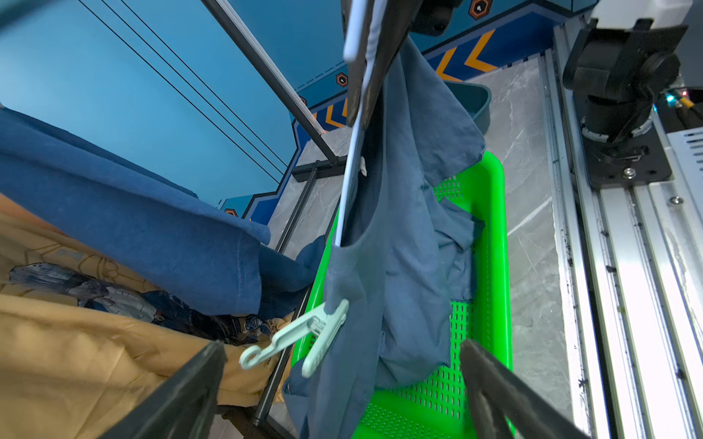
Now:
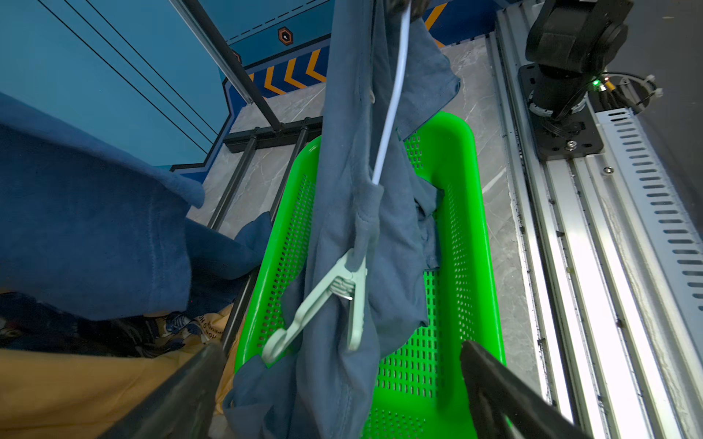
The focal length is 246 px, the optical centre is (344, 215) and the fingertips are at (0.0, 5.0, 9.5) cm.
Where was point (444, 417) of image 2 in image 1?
[467, 437]
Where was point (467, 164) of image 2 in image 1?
[495, 201]
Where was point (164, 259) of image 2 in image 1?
[245, 277]
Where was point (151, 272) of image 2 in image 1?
[237, 286]
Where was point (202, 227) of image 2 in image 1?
[271, 250]
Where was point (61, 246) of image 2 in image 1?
[193, 268]
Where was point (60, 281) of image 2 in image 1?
[192, 289]
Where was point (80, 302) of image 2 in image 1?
[199, 302]
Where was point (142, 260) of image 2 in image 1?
[233, 278]
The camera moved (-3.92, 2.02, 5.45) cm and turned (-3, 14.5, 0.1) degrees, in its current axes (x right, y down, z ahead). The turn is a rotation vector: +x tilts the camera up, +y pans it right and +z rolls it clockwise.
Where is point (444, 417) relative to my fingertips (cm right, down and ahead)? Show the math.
Same point in image 1: (467, 437)
Lens distortion: small
Corrected for the turn = (467, 437) rotated by (3, -14.5, -0.1) degrees = (394, 398)
Disparity in x = 394 - 444 = -50 px
Pixels from centre = 394 - 344 = 50 px
Depth = (focal length × move right - pixels from centre × move ahead) / disparity = (246 × (-3.92) - 50 × 5.45) / (-50) = (-964.32 - 272.5) / (-50) = -1236.82 / (-50) = 24.7 cm
Right of the camera ≈ 10.1 cm
Down from the camera ≈ 19.0 cm
Offset = (right, down, depth) - fingertips = (10.1, 19.0, 24.7) - (0.0, 5.0, 9.5) = (10.1, 14.0, 15.2) cm
Between the fingers? no
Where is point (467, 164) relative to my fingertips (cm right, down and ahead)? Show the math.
Same point in image 1: (495, 201)
Lens distortion: small
Corrected for the turn = (495, 201) rotated by (3, -14.5, -0.1) degrees = (420, 190)
Disparity in x = 420 - 467 = -47 px
Pixels from centre = 420 - 344 = 76 px
Depth = (focal length × move right - pixels from centre × move ahead) / disparity = (246 × (-3.92) - 76 × 5.45) / (-47) = (-964.32 - 414.2) / (-47) = -1378.52 / (-47) = 29.3 cm
Right of the camera ≈ 14.7 cm
Down from the camera ≈ -5.7 cm
Offset = (right, down, depth) - fingertips = (14.7, -5.7, 29.3) - (0.0, 5.0, 9.5) = (14.7, -10.7, 19.8) cm
Between the fingers? no
